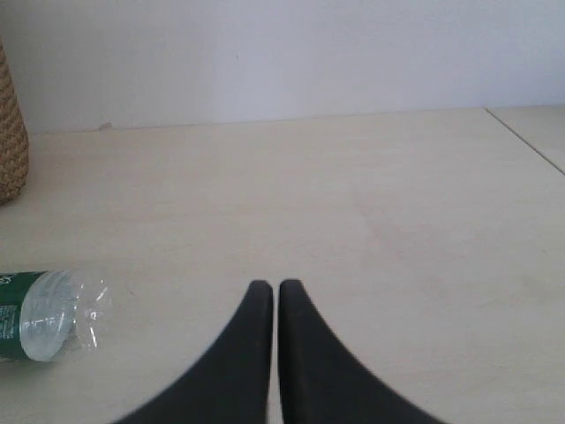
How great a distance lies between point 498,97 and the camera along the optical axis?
673 millimetres

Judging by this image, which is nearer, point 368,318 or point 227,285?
point 368,318

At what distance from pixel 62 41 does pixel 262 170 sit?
32.7 centimetres

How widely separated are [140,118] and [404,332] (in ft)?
1.65

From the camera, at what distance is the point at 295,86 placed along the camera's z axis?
645 mm

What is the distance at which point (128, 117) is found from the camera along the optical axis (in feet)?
2.17

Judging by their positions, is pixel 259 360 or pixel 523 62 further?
pixel 523 62

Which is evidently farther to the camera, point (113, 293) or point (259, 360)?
point (113, 293)

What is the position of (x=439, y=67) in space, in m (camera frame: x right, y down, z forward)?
(0.232, -0.182, 0.641)

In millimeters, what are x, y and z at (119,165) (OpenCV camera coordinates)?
(-210, -35, 571)

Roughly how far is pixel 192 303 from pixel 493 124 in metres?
0.50

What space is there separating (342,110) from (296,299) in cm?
59.6

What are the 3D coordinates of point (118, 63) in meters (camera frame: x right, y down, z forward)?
(-0.227, -0.181, 0.613)

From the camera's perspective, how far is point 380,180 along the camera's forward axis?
512mm

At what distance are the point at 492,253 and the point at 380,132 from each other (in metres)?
0.27

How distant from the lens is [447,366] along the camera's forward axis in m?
0.30

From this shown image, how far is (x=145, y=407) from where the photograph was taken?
0.06 m

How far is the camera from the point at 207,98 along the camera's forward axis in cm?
64.9

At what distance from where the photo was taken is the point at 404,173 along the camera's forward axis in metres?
0.52

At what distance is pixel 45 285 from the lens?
0.33m

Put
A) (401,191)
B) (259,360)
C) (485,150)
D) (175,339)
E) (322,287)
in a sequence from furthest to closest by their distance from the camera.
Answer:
(485,150) > (401,191) > (322,287) > (175,339) > (259,360)

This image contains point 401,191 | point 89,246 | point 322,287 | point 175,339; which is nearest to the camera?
point 175,339

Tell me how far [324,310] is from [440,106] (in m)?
0.45
